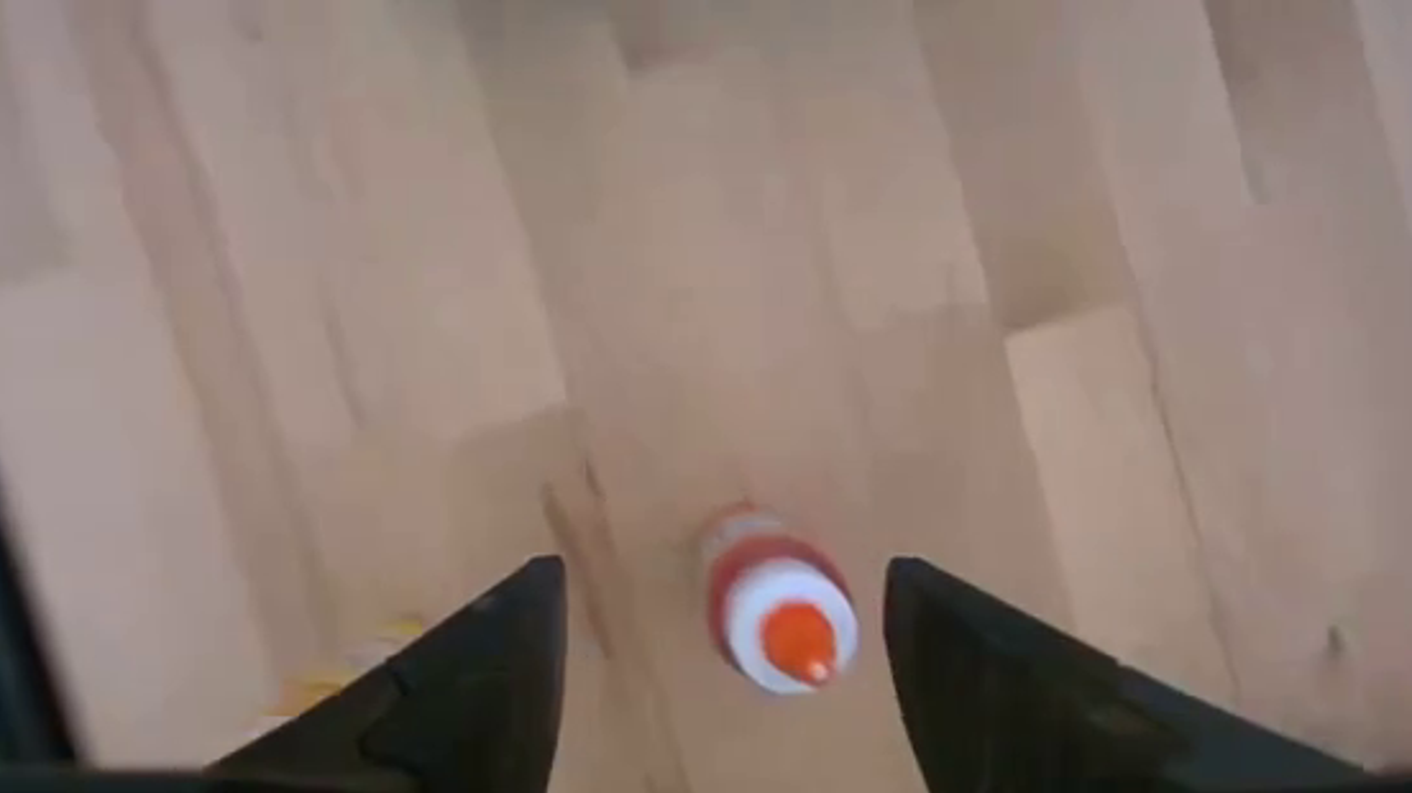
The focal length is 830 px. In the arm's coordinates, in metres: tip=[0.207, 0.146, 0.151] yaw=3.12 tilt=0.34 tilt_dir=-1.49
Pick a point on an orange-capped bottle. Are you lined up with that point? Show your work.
Orange-capped bottle: at (778, 592)
Where the gripper would land: (718, 505)
Error right in the picture ≈ 0.011 m
Error up in the picture ≈ -0.011 m
Picture right, in the arm's axes = (cos(yaw), sin(yaw)) = (cos(3.12), sin(3.12)) = (-1.000, 0.022)
Picture up, in the arm's axes = (-sin(yaw), cos(yaw)) = (-0.022, -1.000)
Move = error right * picture right + error up * picture up = 0.011 * (-1.000, 0.022) + (-0.011) * (-0.022, -1.000) = (-0.011, 0.011) m
Target = tip + move = (0.207, 0.146) + (-0.011, 0.011) = (0.196, 0.157) m
Distance to move = sqrt((-0.011)^2 + 0.011^2) = 0.016 m
Lined up (within 0.02 m)? 0.016 < 0.02, so yes
